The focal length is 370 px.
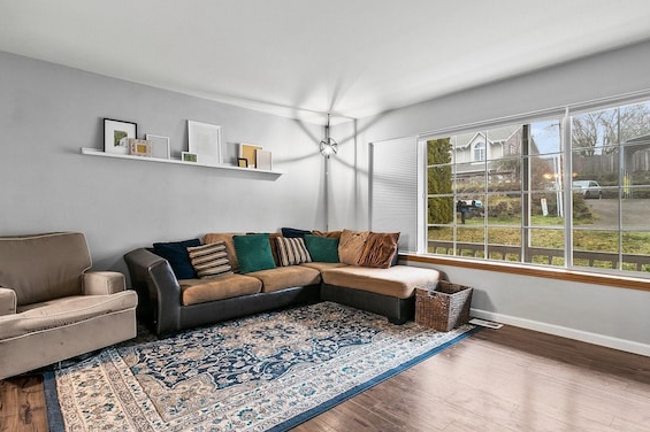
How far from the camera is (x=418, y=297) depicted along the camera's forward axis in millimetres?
3589

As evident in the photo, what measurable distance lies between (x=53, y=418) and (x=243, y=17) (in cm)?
273

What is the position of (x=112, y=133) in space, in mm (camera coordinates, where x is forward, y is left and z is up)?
(3736, 2142, 825)

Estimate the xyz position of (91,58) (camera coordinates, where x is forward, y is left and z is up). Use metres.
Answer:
(3.31, 2.07, 1.40)

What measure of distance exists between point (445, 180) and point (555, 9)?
86.4 inches

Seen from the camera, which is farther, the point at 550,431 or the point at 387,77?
the point at 387,77

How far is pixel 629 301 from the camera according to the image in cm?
297

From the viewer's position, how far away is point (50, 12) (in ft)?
8.41

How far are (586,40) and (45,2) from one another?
3945 millimetres

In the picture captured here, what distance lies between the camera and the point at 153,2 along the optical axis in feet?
8.03

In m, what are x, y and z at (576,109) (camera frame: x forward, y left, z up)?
(3.36, -2.30, 0.97)

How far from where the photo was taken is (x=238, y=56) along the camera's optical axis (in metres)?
3.29

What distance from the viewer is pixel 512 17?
2614 millimetres

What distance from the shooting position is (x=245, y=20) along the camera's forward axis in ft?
8.73

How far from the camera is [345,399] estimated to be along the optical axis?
7.19ft

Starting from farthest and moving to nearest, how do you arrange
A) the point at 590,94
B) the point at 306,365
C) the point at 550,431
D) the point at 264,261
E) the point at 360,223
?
the point at 360,223 > the point at 264,261 > the point at 590,94 > the point at 306,365 > the point at 550,431

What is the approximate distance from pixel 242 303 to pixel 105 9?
103 inches

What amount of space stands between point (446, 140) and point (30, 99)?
14.0 feet

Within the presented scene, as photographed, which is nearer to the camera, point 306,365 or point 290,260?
point 306,365

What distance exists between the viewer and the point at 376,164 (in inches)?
203

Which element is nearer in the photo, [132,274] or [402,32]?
[402,32]

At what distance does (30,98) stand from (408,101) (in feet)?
12.7

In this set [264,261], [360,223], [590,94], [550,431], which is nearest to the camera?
[550,431]
